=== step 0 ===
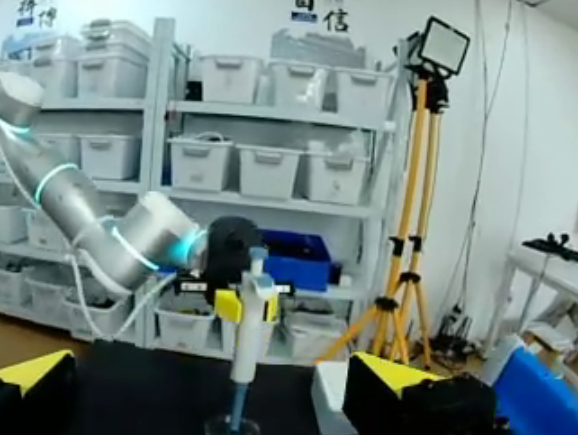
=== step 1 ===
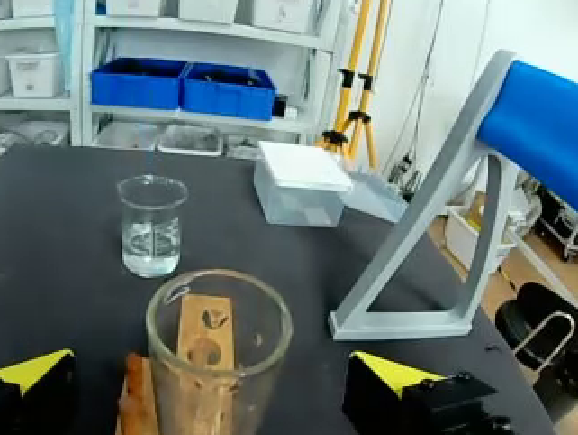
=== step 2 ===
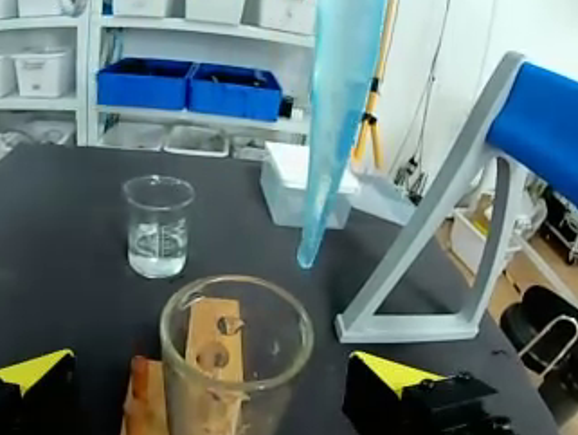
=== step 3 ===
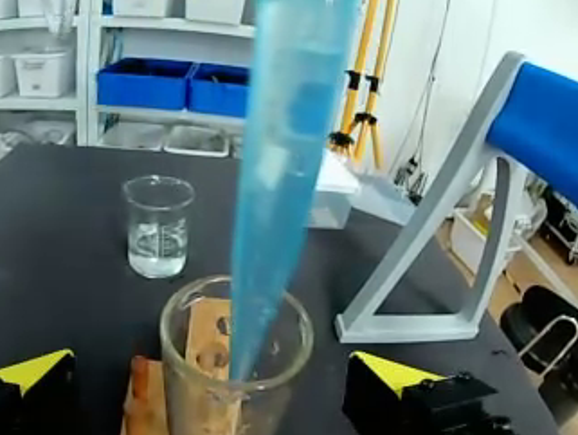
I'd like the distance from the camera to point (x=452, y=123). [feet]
8 feet
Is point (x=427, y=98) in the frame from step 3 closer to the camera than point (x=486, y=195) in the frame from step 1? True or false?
False
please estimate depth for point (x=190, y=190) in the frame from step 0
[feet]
6 feet
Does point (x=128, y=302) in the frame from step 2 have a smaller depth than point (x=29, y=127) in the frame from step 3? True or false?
True
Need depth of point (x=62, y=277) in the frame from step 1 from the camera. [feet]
1 foot
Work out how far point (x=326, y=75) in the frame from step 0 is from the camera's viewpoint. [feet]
6 feet
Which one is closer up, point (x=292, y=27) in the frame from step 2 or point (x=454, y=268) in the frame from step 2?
Point (x=454, y=268) in the frame from step 2
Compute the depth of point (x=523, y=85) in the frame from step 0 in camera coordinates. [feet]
8 feet
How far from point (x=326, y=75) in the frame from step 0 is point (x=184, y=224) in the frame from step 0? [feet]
5 feet
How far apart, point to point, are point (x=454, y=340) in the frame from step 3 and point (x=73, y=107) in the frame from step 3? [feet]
6 feet
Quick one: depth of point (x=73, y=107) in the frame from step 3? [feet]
5 feet
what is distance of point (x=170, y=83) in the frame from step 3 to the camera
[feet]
5 feet
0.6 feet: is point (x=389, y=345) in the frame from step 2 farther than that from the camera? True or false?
True
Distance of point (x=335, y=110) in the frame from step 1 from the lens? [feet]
6 feet
